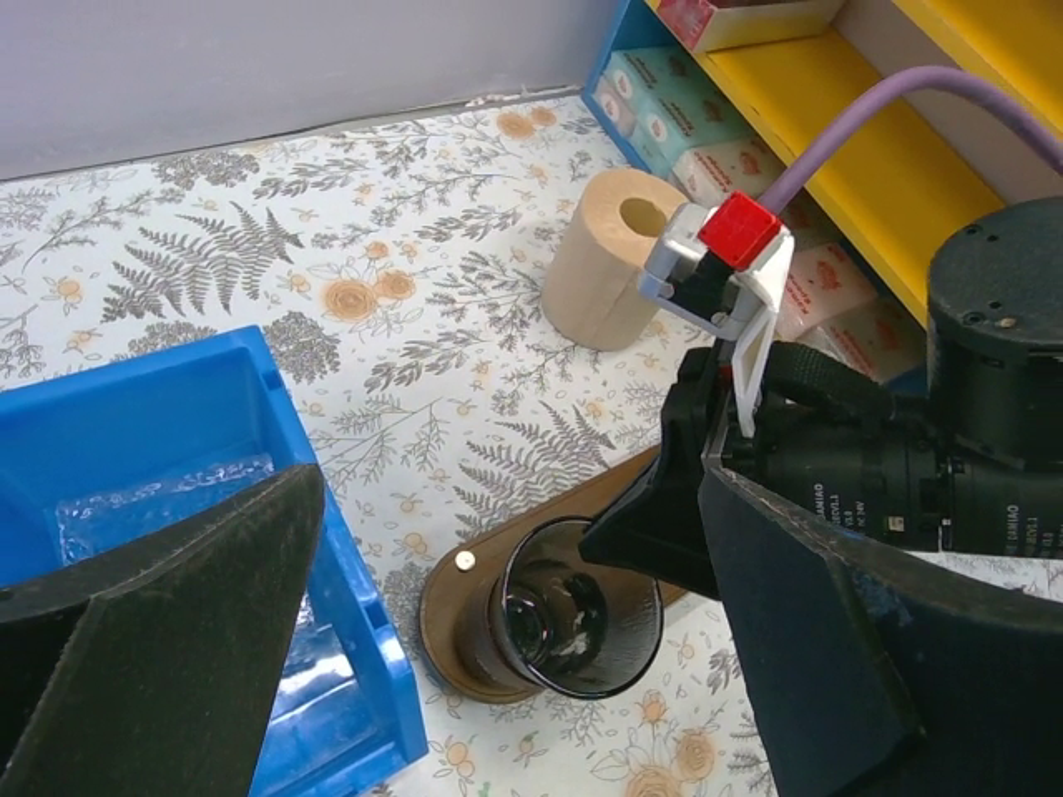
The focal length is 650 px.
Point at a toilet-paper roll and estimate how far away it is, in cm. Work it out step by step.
Location: (592, 303)
Edges: (584, 343), (640, 173)
Apparent span = sqrt((640 - 584)^2 + (343 - 173)^2) = 179 px
True span ≈ 14.2 cm
Distance = focal length * true span / apparent span = 650 * 14.2 / 179 = 51.6 cm
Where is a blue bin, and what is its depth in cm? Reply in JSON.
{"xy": [120, 449], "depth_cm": 36.5}
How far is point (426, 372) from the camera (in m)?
0.503
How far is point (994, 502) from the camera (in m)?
0.205
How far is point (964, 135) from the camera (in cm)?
59.7
